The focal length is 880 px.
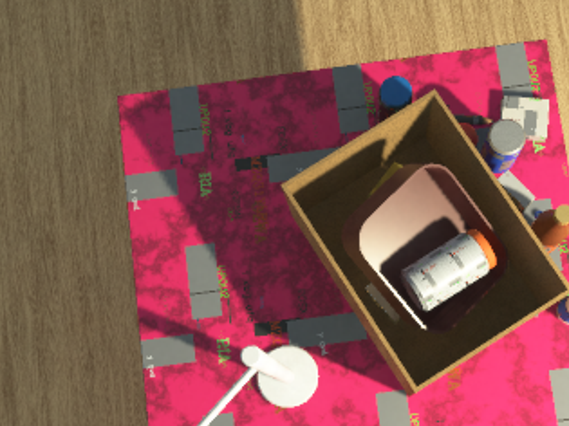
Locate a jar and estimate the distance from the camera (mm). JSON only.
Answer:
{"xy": [448, 269], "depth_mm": 1417}

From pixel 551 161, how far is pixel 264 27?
1.184 meters

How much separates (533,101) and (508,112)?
0.052 metres

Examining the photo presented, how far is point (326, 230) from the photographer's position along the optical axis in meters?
1.638

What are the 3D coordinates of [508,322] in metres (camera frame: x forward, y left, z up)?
(1.565, -0.409, -0.198)

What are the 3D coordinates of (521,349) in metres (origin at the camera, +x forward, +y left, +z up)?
(1.554, -0.430, -0.247)

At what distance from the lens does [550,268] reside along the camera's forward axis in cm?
138.2

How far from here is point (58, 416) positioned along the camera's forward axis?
2376 millimetres

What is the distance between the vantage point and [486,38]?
8.246 feet

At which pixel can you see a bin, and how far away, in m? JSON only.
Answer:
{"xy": [416, 237], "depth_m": 1.491}

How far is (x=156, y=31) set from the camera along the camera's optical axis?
2.612m

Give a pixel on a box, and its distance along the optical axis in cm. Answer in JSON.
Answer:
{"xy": [528, 114], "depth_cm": 163.0}

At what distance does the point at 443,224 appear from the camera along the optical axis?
1507mm

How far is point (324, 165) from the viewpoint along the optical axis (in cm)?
145.4

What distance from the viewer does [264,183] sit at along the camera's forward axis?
1674 millimetres
